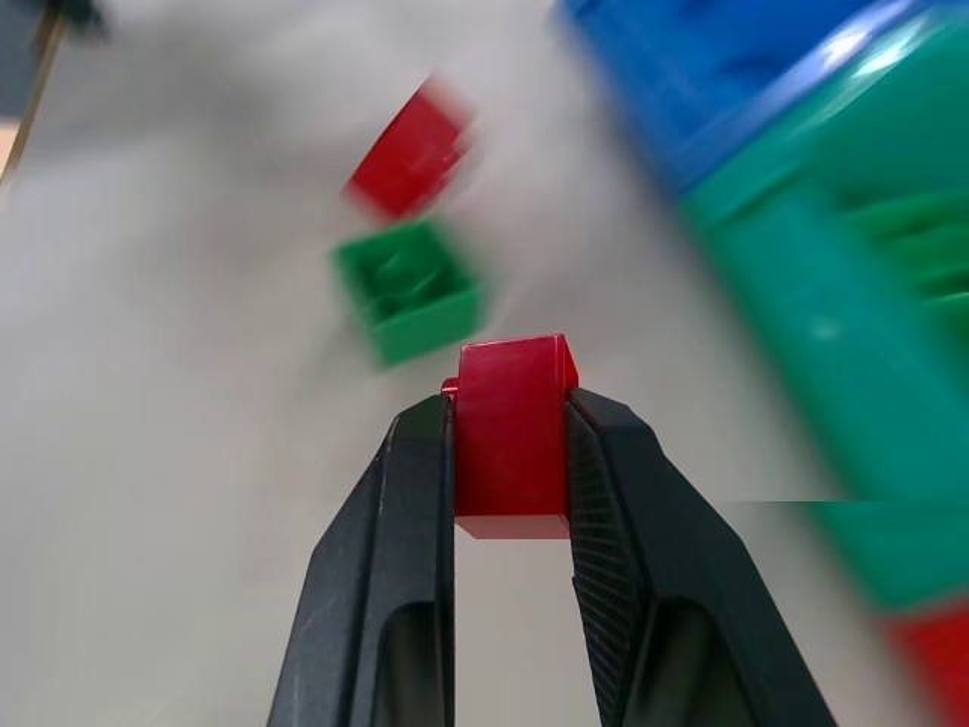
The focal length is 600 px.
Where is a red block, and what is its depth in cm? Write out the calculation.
Location: (514, 433)
Endpoints: (510, 341), (510, 538)
Size in pixels = 538 − 341 = 197 px
Real size ≈ 3.2 cm
Depth = focal length × real size ÷ size in pixels = 600 × 3.2 ÷ 197 = 9.7 cm
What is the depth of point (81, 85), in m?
0.236
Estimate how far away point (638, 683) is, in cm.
6.5
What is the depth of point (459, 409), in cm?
9.7
